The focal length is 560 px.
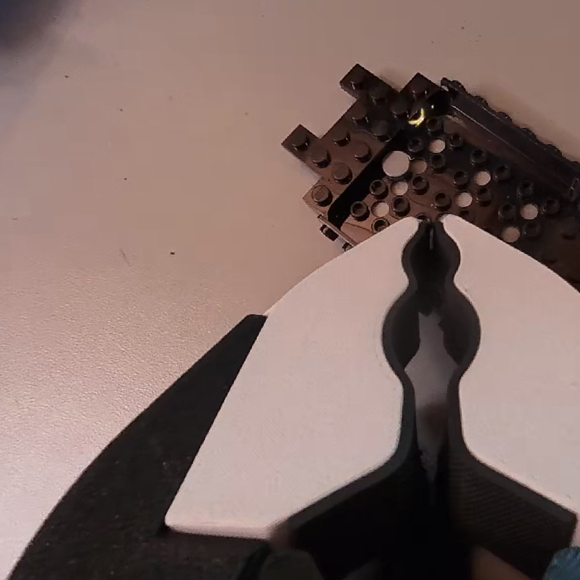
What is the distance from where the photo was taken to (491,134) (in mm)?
140

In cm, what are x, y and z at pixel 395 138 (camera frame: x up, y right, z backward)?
(4.2, 3.0, -15.0)

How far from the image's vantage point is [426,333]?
0.460 ft

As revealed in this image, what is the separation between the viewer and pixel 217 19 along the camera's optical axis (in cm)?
18.5

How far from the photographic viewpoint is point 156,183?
0.580 feet

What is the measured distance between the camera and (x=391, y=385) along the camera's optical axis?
0.081 meters

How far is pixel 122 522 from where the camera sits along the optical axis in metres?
0.073

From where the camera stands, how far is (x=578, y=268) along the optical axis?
0.124 meters

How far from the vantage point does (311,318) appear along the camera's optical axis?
0.320 ft

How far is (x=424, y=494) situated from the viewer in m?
0.132
